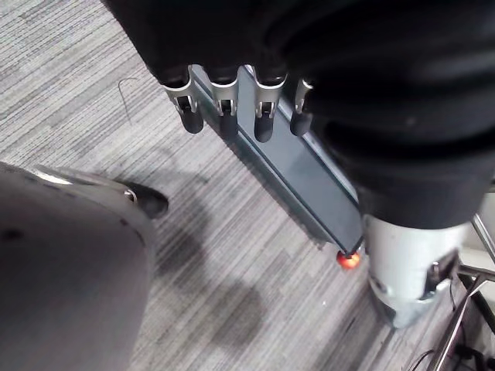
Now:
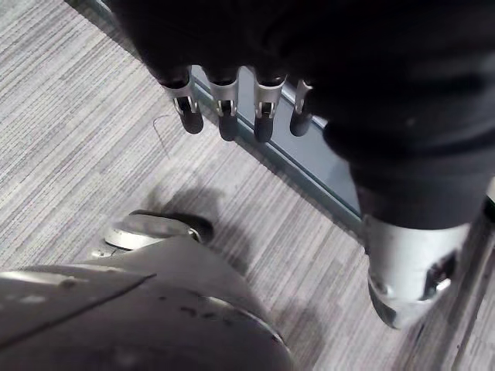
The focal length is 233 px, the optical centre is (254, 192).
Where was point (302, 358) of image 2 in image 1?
[238, 337]
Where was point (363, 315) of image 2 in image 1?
[301, 303]
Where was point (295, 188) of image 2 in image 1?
[257, 177]
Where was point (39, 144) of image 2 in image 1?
out of view
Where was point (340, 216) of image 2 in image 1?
[295, 209]
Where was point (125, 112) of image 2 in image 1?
[89, 66]
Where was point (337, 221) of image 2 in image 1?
[292, 214]
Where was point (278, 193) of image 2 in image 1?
[241, 179]
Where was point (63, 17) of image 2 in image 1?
out of view
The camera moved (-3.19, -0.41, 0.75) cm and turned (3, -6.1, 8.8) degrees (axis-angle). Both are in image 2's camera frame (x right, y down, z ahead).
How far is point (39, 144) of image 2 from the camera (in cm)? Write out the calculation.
Same point in image 1: out of view, so can't triangulate
Depth by eye ≈ 43.8 cm
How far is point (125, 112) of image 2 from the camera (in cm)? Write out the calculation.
Same point in image 1: (89, 66)
Lens distortion: small
Without the rotation = (89, 66) rotated by (-3, 6.1, -8.8) degrees = (112, 111)
Shift in x = 112 − 125 = -13 px
Pixels from centre = 112 − 254 = -142 px
Depth = (focal length × move right − pixels from centre × move ahead) ÷ shift = (233 × (-3.19) − (-142) × 0.75) ÷ (-13) = (-743.27 − (-106.5)) ÷ (-13) = -636.77 ÷ (-13) = 49.0 cm
